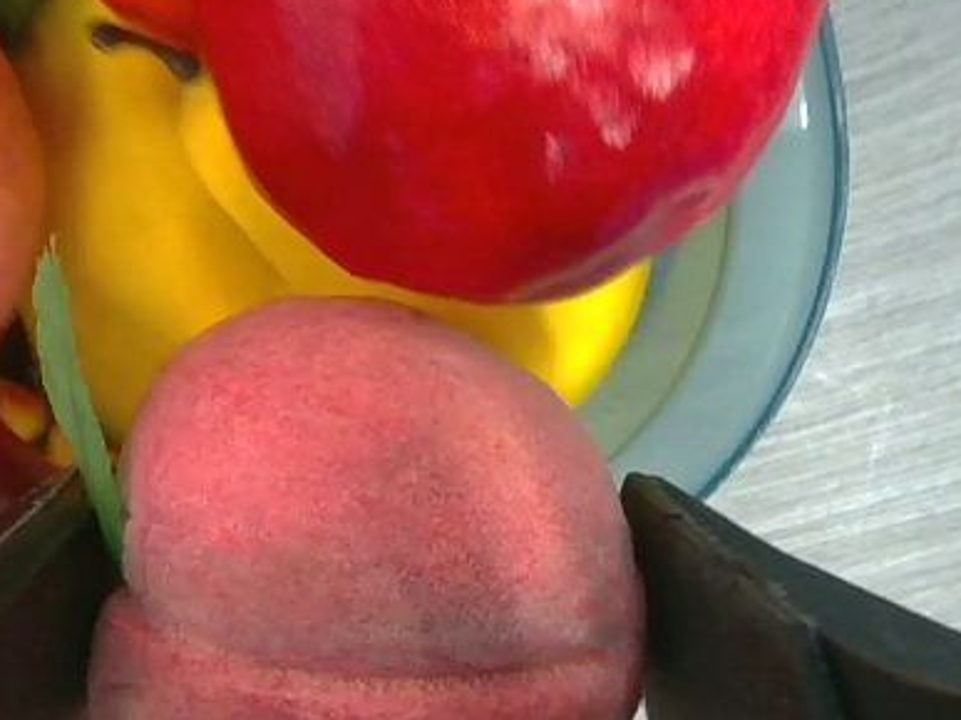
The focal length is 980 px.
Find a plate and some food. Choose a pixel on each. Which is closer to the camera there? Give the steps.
Plate: at (701, 378), depth ≈ 15.8 cm
Food: at (371, 639), depth ≈ 10.2 cm
Compare the depths: 10.2 < 15.8
Answer: food
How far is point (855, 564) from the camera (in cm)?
23.8
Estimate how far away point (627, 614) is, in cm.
11.5
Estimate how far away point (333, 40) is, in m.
0.096
